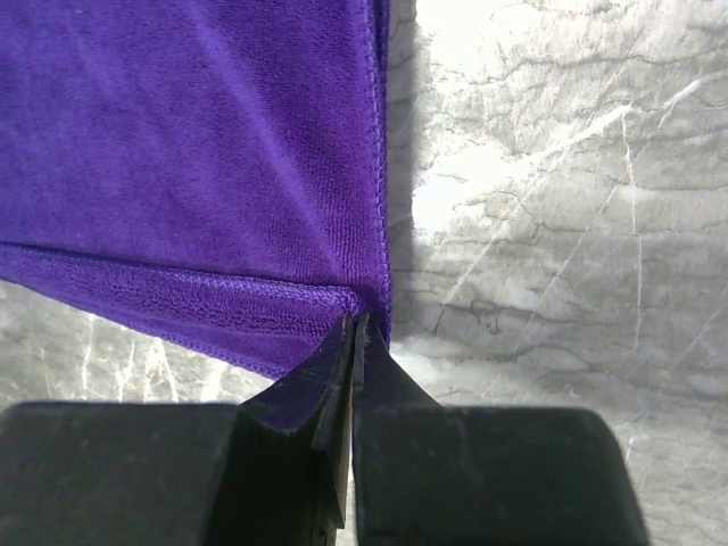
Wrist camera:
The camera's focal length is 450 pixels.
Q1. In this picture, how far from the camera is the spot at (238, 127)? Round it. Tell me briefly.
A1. Maybe 0.15 m.

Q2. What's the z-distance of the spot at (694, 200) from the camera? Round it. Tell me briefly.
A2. Close to 0.11 m.

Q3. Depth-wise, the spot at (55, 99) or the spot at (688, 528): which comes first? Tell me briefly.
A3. Should be the spot at (688, 528).

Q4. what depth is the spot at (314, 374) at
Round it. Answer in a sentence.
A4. It's about 0.09 m away.

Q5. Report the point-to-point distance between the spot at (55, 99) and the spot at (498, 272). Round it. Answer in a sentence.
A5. My estimate is 0.19 m.

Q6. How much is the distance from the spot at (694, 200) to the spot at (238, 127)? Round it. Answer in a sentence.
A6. I'd say 0.14 m.

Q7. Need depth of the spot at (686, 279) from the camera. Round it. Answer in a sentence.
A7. It's 0.12 m away.

